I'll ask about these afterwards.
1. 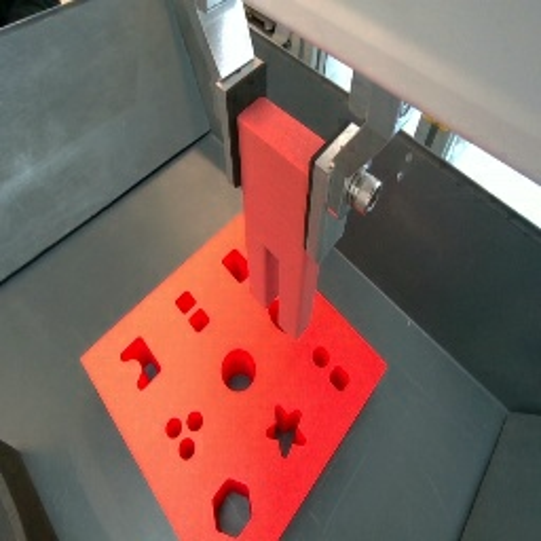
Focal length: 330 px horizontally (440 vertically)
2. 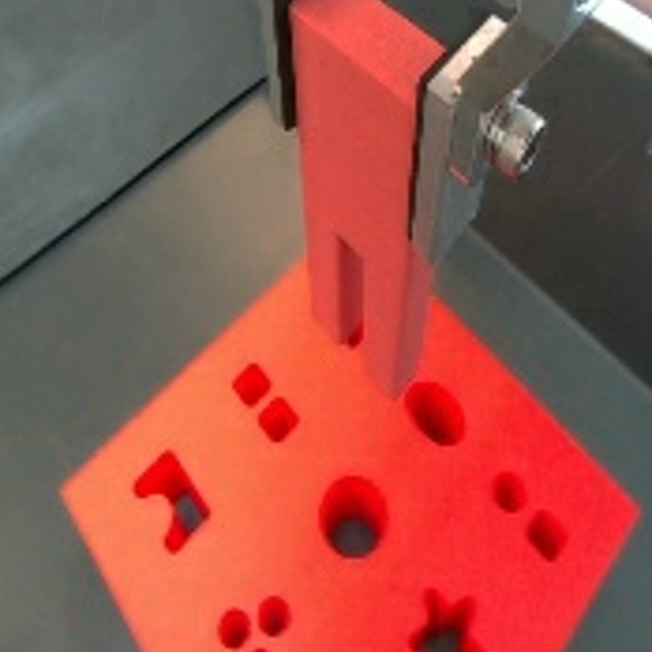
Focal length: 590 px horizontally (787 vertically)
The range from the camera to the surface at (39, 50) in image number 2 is 46 centimeters.
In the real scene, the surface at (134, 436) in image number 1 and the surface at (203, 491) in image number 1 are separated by 8 centimeters, point to point.
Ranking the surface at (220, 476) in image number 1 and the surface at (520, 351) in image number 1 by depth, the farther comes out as the surface at (520, 351) in image number 1.
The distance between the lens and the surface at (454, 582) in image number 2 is 31 centimeters.
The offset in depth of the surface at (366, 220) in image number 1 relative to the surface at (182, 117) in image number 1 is -13 centimeters.
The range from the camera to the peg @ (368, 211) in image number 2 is 14 centimeters.
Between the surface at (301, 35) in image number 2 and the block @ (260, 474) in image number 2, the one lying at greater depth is the block @ (260, 474) in image number 2.
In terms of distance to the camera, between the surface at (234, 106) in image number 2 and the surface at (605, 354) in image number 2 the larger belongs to the surface at (234, 106) in image number 2.
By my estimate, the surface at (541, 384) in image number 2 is 41 centimeters from the camera.
